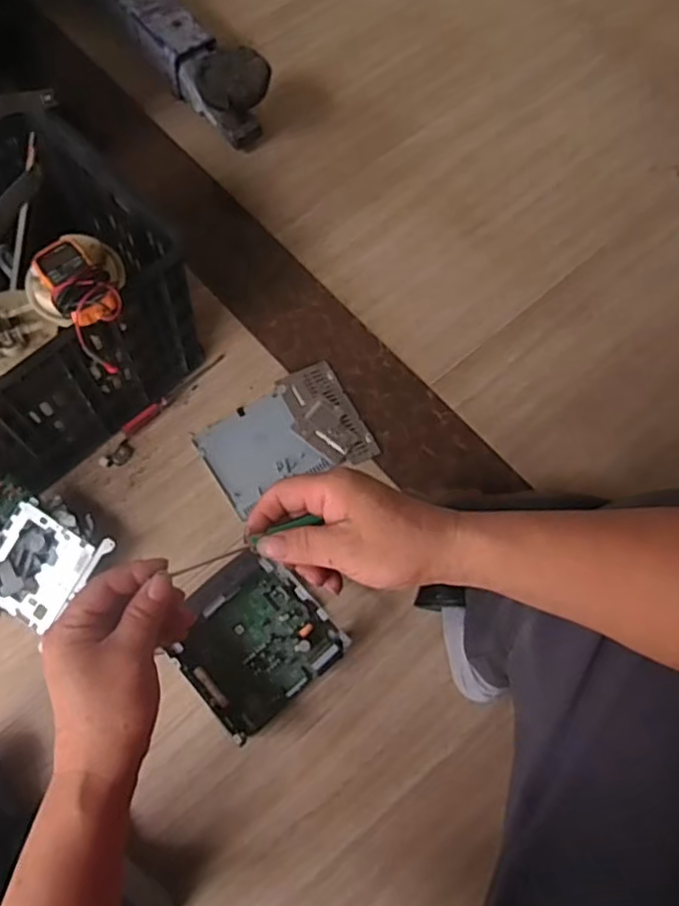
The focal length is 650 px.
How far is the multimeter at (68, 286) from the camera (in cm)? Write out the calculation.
Edges: (24, 282), (125, 281)
Actual size parallel to the image plane ≈ 11.7 cm
Apparent size = sqrt((125 - 24)^2 + (282 - 281)^2) = 101 px
Distance from the camera = focal length * actual size / apparent size = 650 * 11.7 / 101 = 75.3 cm
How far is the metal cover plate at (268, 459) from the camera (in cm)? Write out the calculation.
Edges: (207, 468), (293, 416)
Actual size parallel to the image plane ≈ 15.3 cm
Apparent size = sqrt((293 - 207)^2 + (468 - 416)^2) = 100 px
Distance from the camera = focal length * actual size / apparent size = 650 * 15.3 / 100 = 99.5 cm
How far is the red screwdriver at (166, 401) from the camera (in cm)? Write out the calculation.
Edges: (123, 435), (224, 354)
Actual size parallel to the image plane ≈ 20.2 cm
Apparent size = sqrt((224 - 123)^2 + (435 - 354)^2) = 129 px
Distance from the camera = focal length * actual size / apparent size = 650 * 20.2 / 129 = 101.8 cm
